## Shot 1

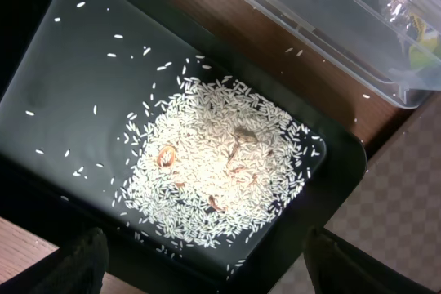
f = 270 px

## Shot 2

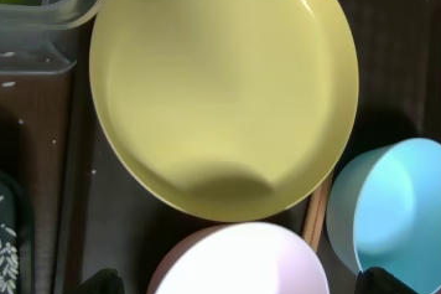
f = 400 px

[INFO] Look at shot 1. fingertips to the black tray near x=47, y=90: 12 cm left, then 2 cm up, then 13 cm forward
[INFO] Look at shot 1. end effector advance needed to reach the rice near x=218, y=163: 12 cm
